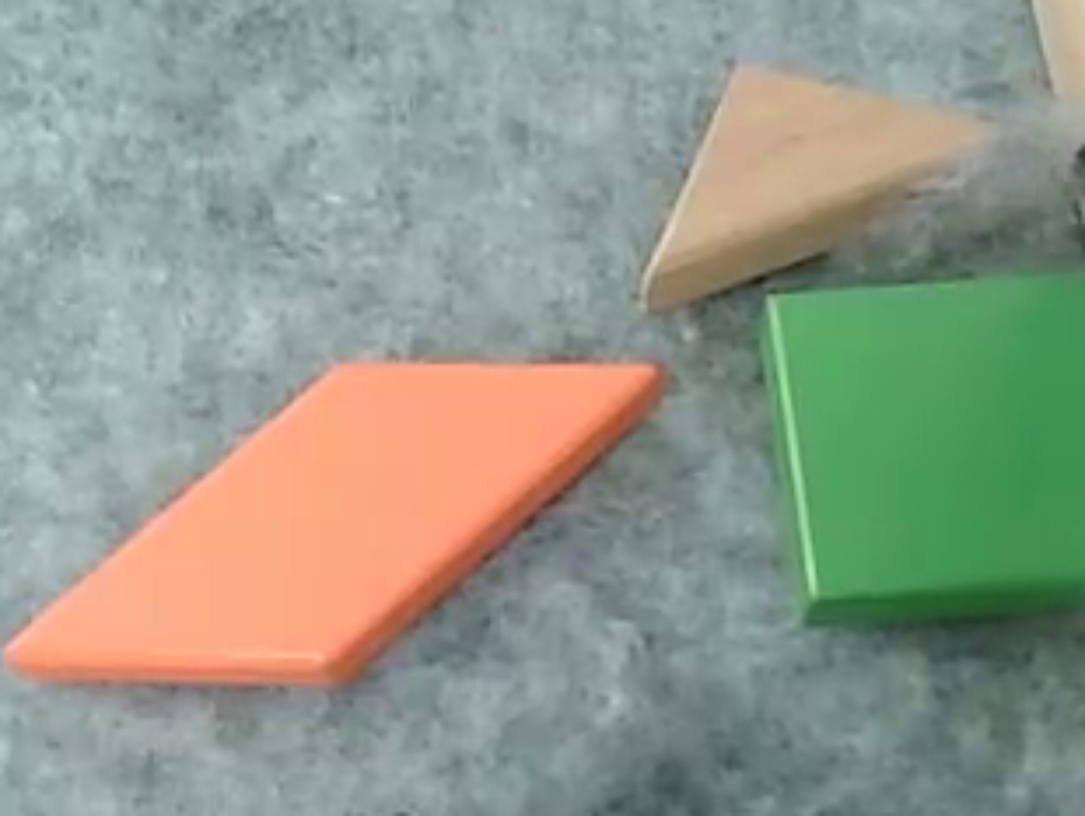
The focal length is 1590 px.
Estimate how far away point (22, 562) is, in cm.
16.3
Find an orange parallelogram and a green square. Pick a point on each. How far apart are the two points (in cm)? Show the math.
Orange parallelogram: at (341, 516), depth ≈ 15.7 cm
Green square: at (960, 443), depth ≈ 15.4 cm
Difference in the image plane ≈ 6.1 cm
Depth difference = 15.7 - 15.4 = 0.3 cm
Straight-line distance = √(difference in the image plane² + depth difference²) = √(6.1² + 0.3²) = 6.1 cm
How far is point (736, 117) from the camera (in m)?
0.176
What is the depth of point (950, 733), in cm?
15.2
